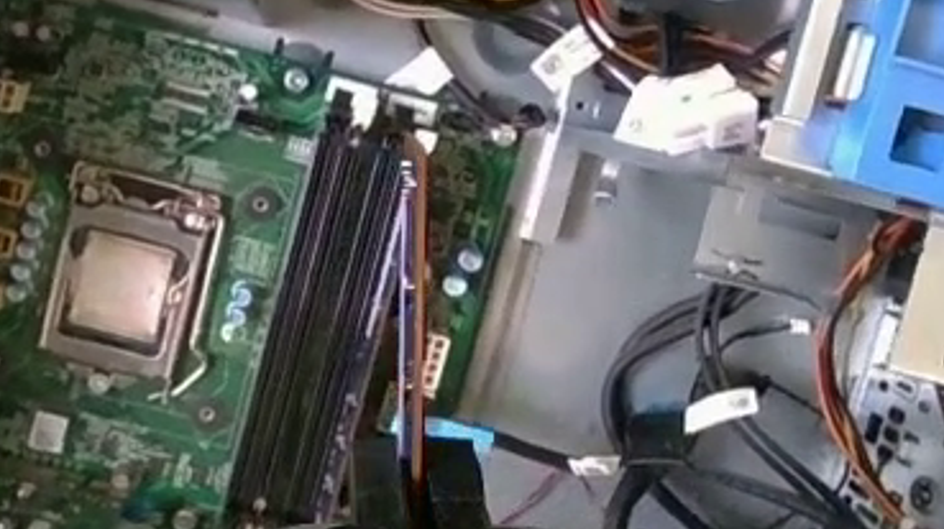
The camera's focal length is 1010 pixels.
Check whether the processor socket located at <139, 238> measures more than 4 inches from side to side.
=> No.
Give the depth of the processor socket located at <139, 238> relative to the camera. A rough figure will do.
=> 34 centimeters.
